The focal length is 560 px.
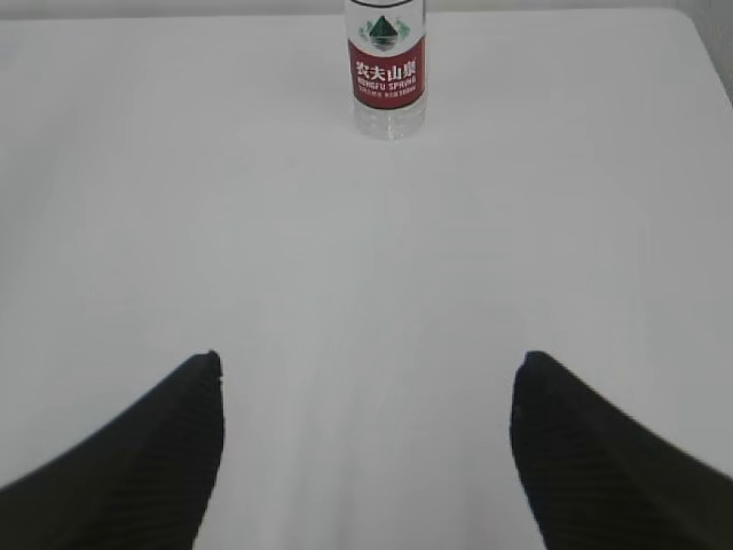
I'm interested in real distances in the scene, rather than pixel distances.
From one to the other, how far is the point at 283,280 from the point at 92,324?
0.137 metres

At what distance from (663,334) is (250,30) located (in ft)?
1.655

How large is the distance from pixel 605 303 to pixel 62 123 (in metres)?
0.505

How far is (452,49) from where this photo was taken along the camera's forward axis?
1.886 feet

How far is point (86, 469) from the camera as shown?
0.075m

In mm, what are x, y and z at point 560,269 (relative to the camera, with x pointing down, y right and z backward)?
(11, 137, -403)

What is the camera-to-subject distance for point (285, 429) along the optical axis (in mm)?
346

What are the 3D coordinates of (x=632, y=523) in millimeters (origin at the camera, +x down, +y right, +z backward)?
(35, 34, -73)

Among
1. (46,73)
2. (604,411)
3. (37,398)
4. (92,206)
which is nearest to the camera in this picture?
(604,411)

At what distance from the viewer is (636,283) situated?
393 millimetres

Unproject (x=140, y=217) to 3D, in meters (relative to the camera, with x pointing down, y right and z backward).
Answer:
(-0.030, -0.187, -0.462)

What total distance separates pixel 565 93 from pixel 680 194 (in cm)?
14.5

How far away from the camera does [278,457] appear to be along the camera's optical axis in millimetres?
335

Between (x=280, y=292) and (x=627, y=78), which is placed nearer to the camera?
(x=280, y=292)

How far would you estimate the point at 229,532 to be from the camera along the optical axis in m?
0.312

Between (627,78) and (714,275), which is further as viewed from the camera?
(627,78)

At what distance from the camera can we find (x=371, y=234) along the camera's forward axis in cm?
43.6

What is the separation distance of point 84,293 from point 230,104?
0.746 ft

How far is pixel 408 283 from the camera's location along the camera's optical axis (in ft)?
1.329

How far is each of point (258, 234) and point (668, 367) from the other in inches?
11.85

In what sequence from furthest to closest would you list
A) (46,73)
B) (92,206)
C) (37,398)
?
(46,73) → (92,206) → (37,398)

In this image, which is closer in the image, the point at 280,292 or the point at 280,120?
the point at 280,292

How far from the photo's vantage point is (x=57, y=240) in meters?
0.451
